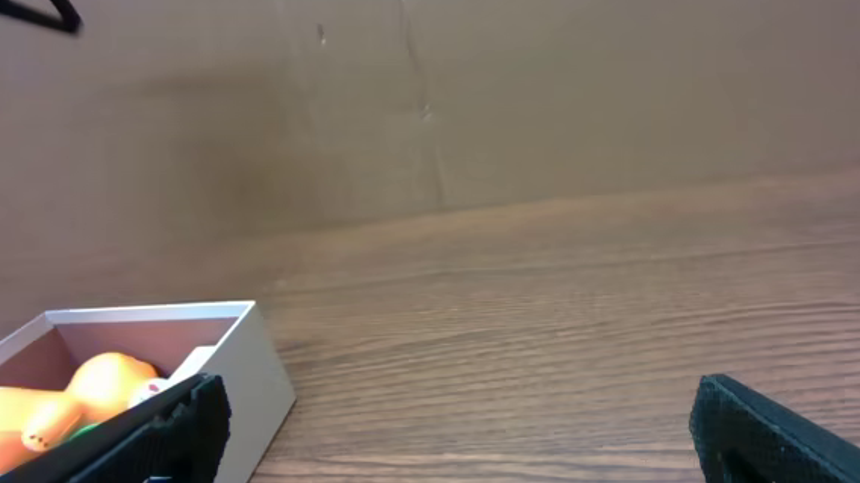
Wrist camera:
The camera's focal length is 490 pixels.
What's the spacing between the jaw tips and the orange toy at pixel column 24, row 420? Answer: approximately 36.5 cm
